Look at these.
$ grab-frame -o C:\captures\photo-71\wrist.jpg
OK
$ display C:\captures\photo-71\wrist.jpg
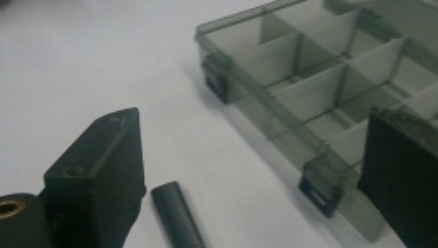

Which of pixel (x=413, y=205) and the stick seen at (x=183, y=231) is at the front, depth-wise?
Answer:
pixel (x=413, y=205)
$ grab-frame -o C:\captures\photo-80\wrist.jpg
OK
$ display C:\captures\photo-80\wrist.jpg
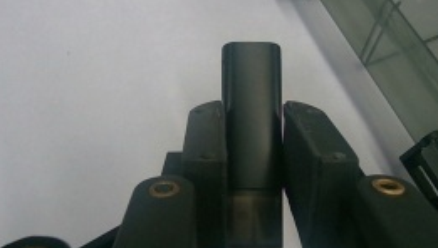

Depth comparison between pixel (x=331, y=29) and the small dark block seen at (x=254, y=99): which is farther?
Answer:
pixel (x=331, y=29)
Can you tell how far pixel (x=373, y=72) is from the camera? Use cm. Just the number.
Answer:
15.9
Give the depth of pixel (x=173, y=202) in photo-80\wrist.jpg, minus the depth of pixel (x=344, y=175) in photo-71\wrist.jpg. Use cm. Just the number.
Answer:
-11.7
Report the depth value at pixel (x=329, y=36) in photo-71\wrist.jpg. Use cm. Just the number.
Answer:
30.0
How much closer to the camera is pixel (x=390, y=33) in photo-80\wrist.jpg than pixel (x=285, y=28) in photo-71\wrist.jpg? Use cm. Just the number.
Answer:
15.5
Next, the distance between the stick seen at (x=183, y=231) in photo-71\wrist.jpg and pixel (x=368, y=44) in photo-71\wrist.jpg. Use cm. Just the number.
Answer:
22.6
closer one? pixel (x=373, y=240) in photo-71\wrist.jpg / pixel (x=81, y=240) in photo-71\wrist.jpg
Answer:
pixel (x=81, y=240) in photo-71\wrist.jpg
